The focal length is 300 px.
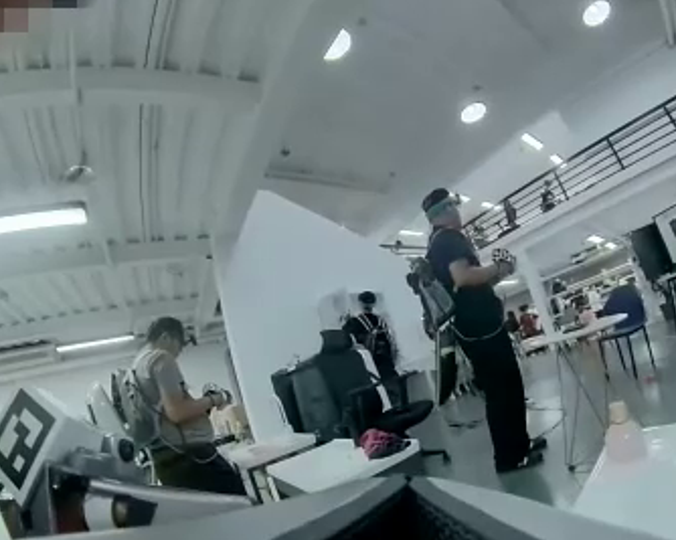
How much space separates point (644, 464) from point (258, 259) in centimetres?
334.7

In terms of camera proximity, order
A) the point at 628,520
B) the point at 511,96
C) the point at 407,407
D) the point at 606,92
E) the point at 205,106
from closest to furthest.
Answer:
1. the point at 628,520
2. the point at 205,106
3. the point at 407,407
4. the point at 606,92
5. the point at 511,96

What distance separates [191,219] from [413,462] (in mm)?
2804

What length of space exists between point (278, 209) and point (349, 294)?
140.3cm

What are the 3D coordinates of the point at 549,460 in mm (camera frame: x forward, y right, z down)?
(1166, 1102, 998)

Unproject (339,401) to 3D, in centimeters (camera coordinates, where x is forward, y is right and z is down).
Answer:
(207.2, -1.8, 93.2)

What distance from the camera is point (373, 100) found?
5.389 meters

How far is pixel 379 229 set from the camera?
27.930ft

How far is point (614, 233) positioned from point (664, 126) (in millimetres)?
2120

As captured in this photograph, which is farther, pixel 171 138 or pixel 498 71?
pixel 498 71

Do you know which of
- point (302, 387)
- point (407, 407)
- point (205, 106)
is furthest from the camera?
point (302, 387)

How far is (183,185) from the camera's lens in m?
2.456

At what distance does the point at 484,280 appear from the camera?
4.480 feet

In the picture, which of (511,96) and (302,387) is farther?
(511,96)

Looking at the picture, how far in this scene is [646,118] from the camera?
11.374 feet

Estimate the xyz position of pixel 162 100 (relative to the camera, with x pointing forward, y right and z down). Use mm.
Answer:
(1572, -967, -933)

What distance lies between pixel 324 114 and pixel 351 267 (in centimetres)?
308.0

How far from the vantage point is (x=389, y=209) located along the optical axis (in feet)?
27.138

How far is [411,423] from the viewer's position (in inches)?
68.24

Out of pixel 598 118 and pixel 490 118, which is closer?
pixel 598 118

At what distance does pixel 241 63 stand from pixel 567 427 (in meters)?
2.995

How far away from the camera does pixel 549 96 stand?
5048mm

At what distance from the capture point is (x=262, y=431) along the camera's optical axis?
7.615ft
